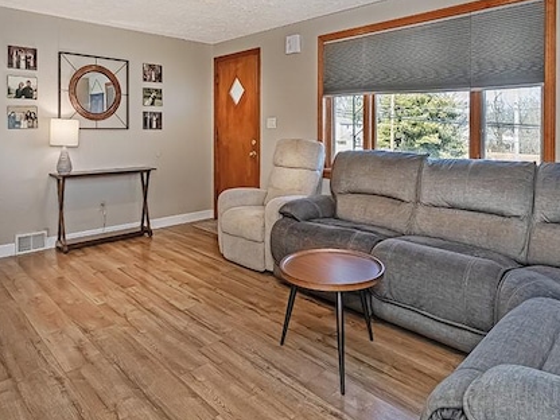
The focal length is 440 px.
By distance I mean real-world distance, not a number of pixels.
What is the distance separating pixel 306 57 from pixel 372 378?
132 inches

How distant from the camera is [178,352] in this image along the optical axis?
8.36 ft

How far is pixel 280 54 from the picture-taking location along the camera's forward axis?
4781 mm

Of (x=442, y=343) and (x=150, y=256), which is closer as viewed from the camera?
(x=442, y=343)

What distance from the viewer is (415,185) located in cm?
326

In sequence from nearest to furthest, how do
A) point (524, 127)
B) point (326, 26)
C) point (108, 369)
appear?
point (108, 369), point (524, 127), point (326, 26)

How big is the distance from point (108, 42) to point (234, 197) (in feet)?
7.79

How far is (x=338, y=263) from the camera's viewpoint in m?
2.58

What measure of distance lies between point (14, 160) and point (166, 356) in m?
3.02

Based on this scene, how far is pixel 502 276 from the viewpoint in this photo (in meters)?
2.30

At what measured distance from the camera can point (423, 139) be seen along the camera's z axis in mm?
3807

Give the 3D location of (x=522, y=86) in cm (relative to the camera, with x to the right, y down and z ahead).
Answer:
(178, -90, 310)

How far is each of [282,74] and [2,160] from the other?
2.98 metres

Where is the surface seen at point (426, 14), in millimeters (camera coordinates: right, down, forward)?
(1225, -1645, 3509)

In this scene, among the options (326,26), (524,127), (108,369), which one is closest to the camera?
(108,369)

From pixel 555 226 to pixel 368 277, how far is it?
1170 millimetres

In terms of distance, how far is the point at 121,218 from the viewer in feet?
17.2

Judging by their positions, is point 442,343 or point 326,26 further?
point 326,26

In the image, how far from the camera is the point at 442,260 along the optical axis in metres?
2.50

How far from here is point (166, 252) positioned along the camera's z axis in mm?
4492

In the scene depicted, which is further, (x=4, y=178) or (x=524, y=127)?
(x=4, y=178)

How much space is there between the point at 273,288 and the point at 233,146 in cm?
262

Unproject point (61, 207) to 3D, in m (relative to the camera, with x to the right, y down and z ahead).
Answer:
(-2.24, -0.03, 4.51)
